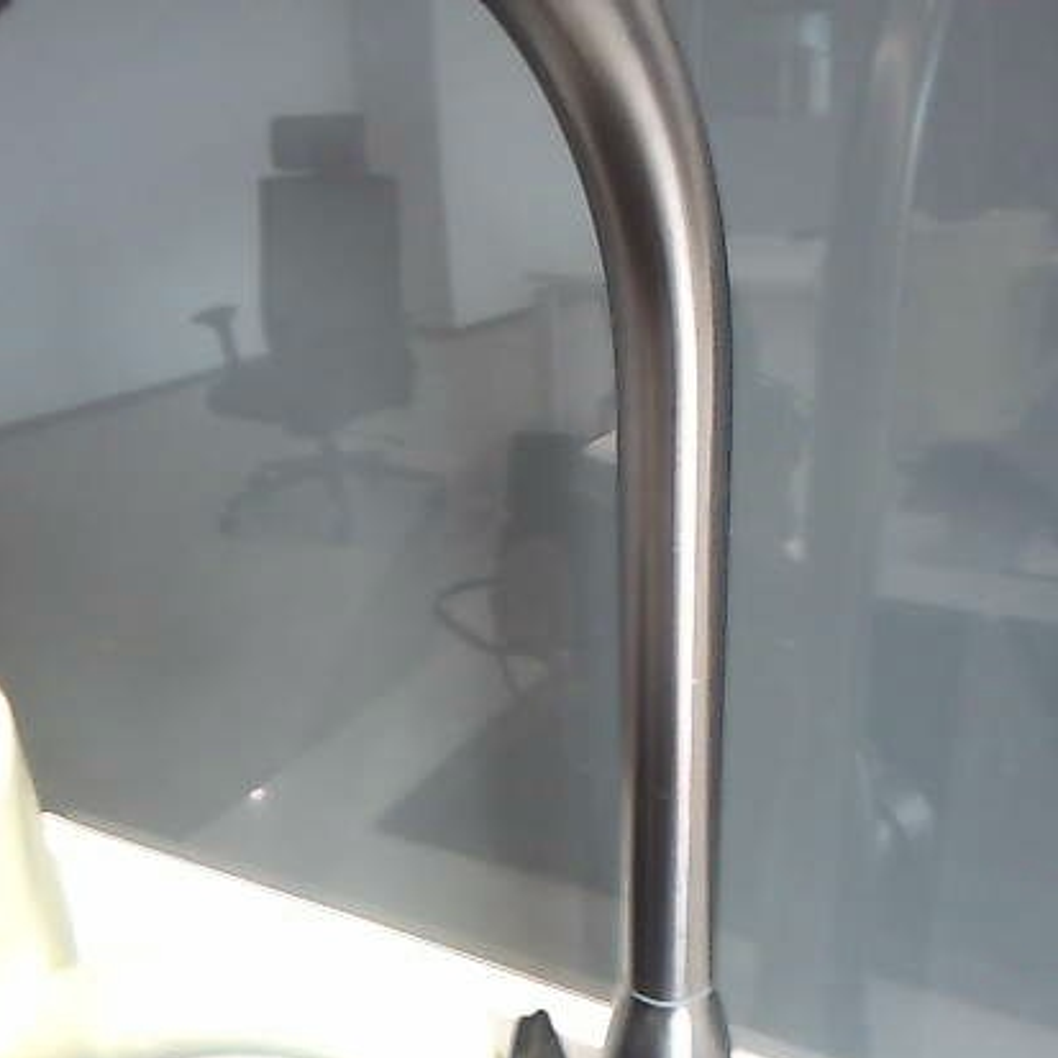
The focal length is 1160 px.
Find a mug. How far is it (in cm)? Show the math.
Location: (982, 357)
Edge pixels: (1004, 211), (1004, 431)
Apparent span = 431 - 211 = 220 px
Real span ≈ 5.1 cm
Distance = focal length * real span / apparent span = 1160 * 5.1 / 220 = 26.9 cm
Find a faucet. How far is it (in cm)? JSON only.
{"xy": [605, 57], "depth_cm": 19.2}
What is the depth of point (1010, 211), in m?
0.265
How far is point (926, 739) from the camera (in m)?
0.322
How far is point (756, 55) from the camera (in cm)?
27.8
